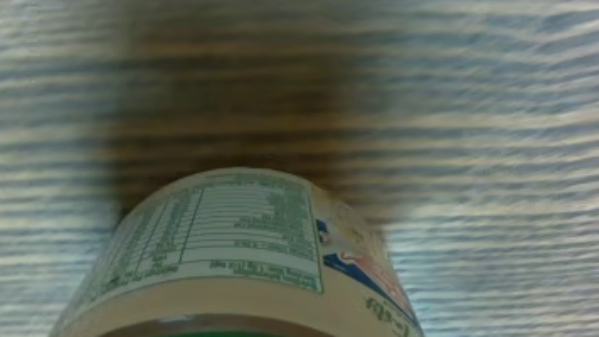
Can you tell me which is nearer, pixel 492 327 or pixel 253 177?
pixel 253 177

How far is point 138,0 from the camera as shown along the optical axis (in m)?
0.106

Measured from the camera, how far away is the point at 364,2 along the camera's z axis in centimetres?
10.9

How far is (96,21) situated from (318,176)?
0.056 metres

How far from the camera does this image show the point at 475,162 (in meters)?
0.121

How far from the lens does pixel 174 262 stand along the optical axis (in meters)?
0.077

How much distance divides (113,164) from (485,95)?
0.080 metres

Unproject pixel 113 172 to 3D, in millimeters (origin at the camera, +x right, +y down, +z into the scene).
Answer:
(-41, 1, 117)

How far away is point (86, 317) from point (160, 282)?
1.1 centimetres

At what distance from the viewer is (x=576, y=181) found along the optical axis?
123 mm

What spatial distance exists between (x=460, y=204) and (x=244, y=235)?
0.192 feet

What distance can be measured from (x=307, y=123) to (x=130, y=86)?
0.038 m

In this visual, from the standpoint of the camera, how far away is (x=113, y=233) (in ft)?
0.379

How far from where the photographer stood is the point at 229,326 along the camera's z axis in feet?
0.210

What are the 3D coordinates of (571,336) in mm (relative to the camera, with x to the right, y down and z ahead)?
(64, 40, 136)

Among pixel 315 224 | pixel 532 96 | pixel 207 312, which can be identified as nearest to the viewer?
pixel 207 312

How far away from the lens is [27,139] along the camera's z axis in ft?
0.373

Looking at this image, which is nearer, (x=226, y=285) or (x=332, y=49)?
(x=226, y=285)

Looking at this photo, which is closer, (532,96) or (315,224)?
(315,224)

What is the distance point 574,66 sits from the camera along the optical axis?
11.5cm

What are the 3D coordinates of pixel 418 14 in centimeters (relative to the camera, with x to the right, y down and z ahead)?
(2.3, -3.0, 11.0)

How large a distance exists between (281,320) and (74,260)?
0.251 ft

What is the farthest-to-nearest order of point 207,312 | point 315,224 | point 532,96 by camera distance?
1. point 532,96
2. point 315,224
3. point 207,312
